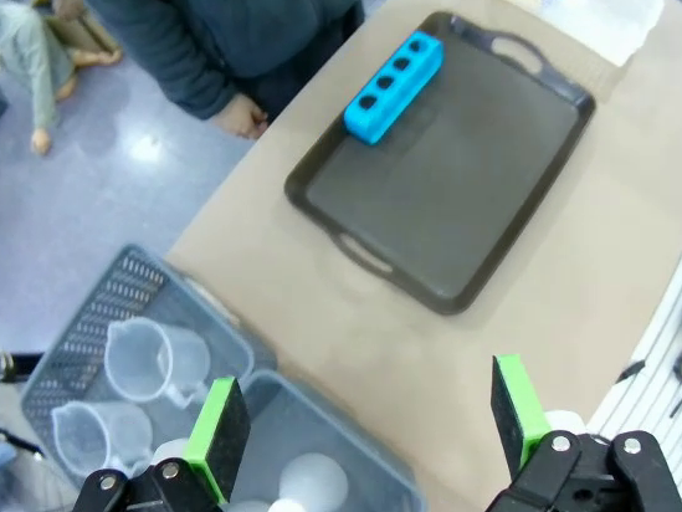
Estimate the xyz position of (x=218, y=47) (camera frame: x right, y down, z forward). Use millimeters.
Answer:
(-181, -310, 607)

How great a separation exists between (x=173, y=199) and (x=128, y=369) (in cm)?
128.9

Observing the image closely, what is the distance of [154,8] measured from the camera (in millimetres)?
493

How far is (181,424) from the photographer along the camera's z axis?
557 mm

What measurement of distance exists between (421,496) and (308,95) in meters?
0.552

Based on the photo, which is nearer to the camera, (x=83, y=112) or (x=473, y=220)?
(x=473, y=220)

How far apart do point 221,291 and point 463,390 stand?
0.342 meters

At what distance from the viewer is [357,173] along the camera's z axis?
60.2cm

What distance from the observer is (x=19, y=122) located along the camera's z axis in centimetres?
197.5

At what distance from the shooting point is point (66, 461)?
0.452 meters

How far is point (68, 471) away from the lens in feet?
1.474

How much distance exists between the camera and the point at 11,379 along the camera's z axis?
918 millimetres

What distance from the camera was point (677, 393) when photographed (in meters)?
0.581

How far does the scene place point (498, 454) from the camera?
498 millimetres

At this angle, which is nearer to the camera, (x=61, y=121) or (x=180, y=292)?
(x=180, y=292)

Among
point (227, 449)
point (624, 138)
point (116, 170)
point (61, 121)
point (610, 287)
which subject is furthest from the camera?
point (61, 121)

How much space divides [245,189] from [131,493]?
1.843 ft

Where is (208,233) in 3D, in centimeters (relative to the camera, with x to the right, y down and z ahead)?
(-18.8, -3.2, 62.1)

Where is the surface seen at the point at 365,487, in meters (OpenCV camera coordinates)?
(0.032, 0.285, 0.506)

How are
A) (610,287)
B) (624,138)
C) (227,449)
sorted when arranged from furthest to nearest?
(624,138) → (610,287) → (227,449)

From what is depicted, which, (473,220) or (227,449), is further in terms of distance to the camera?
(473,220)

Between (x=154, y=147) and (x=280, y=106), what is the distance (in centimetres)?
115.9

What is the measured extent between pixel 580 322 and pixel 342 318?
0.309 meters
